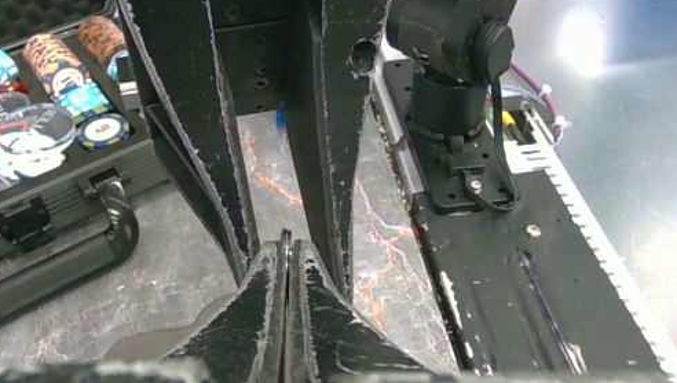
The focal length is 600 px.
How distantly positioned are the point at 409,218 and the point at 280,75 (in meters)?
0.30

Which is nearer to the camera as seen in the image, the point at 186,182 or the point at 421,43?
the point at 186,182

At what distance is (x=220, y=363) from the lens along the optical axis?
78 mm

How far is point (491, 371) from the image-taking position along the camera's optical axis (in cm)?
37.6

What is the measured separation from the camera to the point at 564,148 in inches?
20.29

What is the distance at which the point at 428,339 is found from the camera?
39.0 centimetres

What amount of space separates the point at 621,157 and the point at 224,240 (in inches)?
16.78

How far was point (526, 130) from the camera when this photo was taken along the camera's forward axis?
1.745ft

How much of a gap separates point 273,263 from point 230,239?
0.157 feet

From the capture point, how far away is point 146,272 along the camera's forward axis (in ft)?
1.39

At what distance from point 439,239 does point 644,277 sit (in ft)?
0.46

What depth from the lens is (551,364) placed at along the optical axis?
1.245 feet

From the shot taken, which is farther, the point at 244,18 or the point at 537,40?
the point at 537,40

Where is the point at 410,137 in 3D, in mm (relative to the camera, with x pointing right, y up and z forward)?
(60, 46, 509)

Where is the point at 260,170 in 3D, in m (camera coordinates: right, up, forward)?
(-0.066, 0.018, 0.498)

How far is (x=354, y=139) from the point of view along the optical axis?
170 millimetres

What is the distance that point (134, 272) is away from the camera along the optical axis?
422 mm

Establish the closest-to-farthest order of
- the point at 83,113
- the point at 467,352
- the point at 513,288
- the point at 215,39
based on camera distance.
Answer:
the point at 215,39 → the point at 467,352 → the point at 513,288 → the point at 83,113

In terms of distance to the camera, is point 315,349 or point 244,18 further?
point 244,18

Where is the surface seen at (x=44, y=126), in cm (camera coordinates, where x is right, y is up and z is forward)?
(-22.5, 5.0, 43.8)

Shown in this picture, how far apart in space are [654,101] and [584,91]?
0.06 metres

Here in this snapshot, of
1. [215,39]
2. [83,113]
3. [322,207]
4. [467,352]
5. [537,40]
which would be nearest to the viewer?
[215,39]

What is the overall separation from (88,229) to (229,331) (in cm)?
37.9
